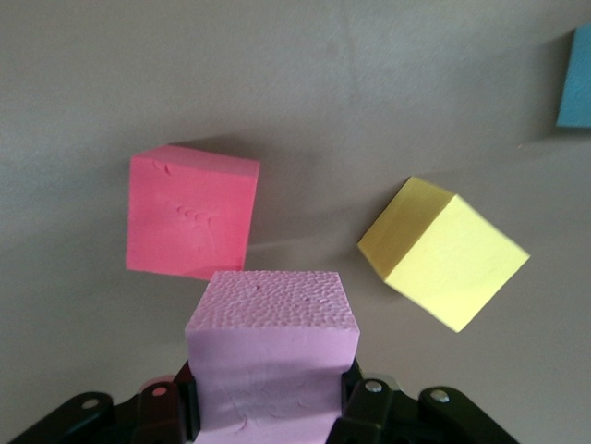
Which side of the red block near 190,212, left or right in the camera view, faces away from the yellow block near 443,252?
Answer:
left
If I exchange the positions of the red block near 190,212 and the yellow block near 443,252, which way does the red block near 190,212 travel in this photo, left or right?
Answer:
right
